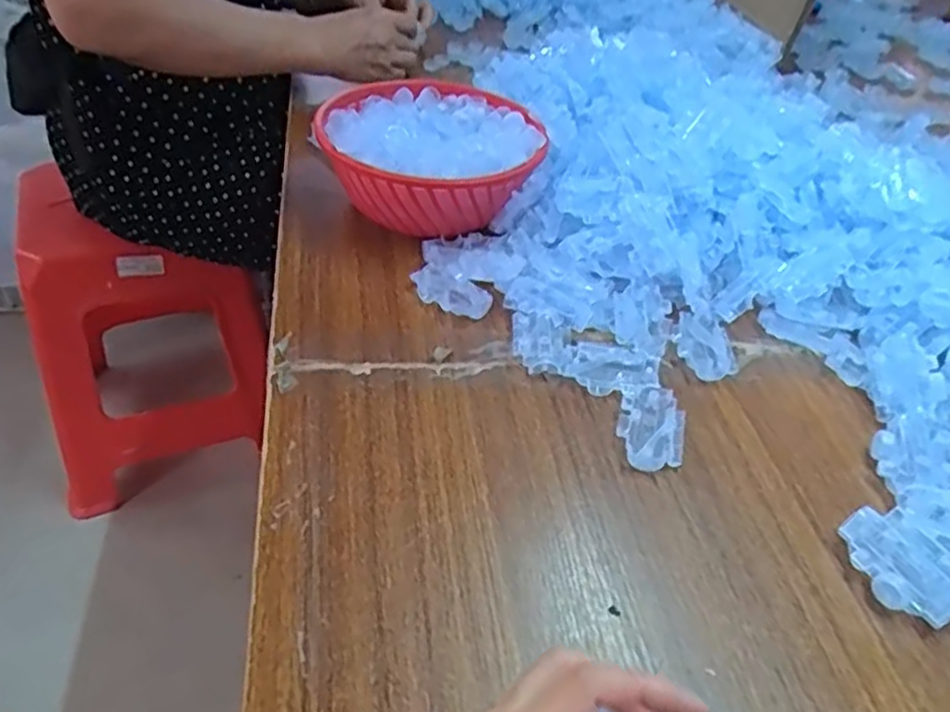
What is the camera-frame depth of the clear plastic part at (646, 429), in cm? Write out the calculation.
Edge pixels: (651, 385), (651, 472)
True size parallel to the image plane ~ 5.8 cm
Size in the image = 472 - 385 = 87 px
Focal length ~ 730 px
Depth = focal length * true size / size in the image = 730 * 5.8 / 87 = 48.7 cm
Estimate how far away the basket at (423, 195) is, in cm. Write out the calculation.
Edge pixels: (318, 147), (549, 147)
True size parallel to the image plane ~ 21.6 cm
Size in the image = 549 - 318 = 231 px
Depth = focal length * true size / size in the image = 730 * 21.6 / 231 = 68.3 cm
